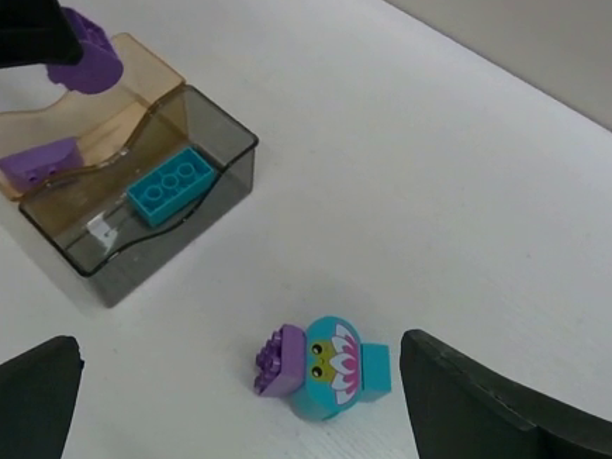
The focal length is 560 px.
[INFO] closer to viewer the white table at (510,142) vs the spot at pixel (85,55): the spot at pixel (85,55)
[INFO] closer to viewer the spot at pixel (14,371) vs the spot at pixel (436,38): the spot at pixel (14,371)
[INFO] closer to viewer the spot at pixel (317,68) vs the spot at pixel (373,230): the spot at pixel (373,230)
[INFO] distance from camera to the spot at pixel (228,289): 41.5 cm
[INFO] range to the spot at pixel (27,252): 41.7 cm
